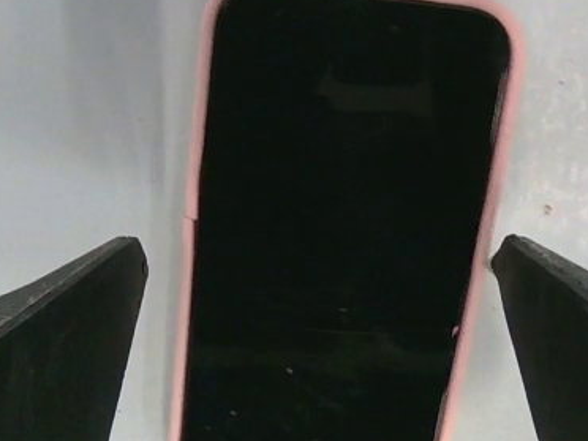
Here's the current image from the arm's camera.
> Find the difference in distance from the camera, the black phone seen at 342,261 versus the spot at 572,320. Use cm. Reply in plain English.
5.7 centimetres behind.
> Which of these is closer to the viewer: the spot at 568,332 or the spot at 43,45? Reply in plain English.
Closer: the spot at 568,332
> How much distance separates the camera from the spot at 223,421 in cm? Reply in plain English.
It's 18.3 centimetres away.
> What's the depth to the salmon-pink phone case seen at 196,323 in cm? Reply in plain English.
Close to 17.7 centimetres.
> How much distance separates the camera from the spot at 22,21 in cm? Reply in plain English.
Roughly 16.2 centimetres from the viewpoint.
> In this picture, how far from the camera is the spot at 128,340 in cm? Reply in plain English.
Maybe 14.7 centimetres.
> Find the distance between the spot at 218,419 and the camera. Use cm. Reply in plain English.
Its depth is about 18.3 centimetres.
> What's the distance between the salmon-pink phone case seen at 196,323 and the black phone seen at 342,261 in cm? Reply in plain English.
I'd say 4.5 centimetres.
